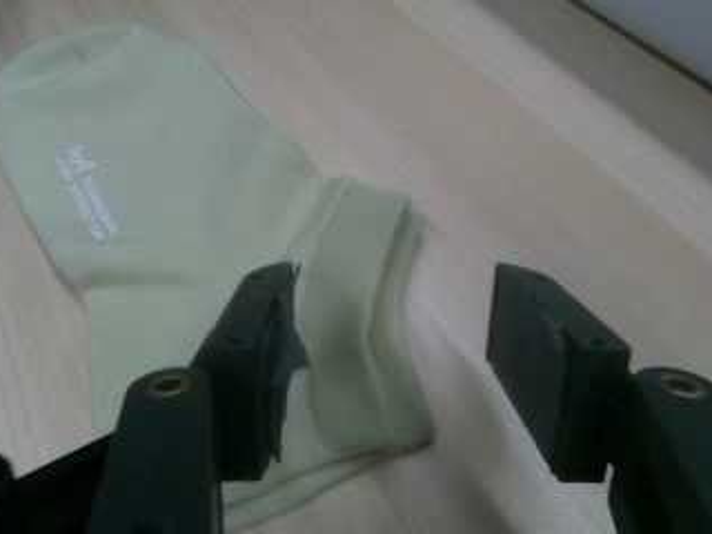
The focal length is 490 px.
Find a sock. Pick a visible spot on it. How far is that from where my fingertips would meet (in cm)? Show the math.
Where the fingertips would meet: pixel (386, 295), depth ≈ 11.2 cm
Sock: pixel (174, 196), depth ≈ 15.4 cm
Forward = object depth − fingertip depth = 15.4 − 11.2 = 4.2 cm
Right of the fingertips ≈ -6.4 cm
Down from the fingertips ≈ -2.9 cm
Total distance = √(forward² + right² + down²) = √(4.2² + (-6.4)² + (-2.9)²) = 8.2 cm
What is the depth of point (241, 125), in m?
0.168
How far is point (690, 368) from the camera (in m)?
0.120
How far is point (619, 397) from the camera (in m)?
0.069
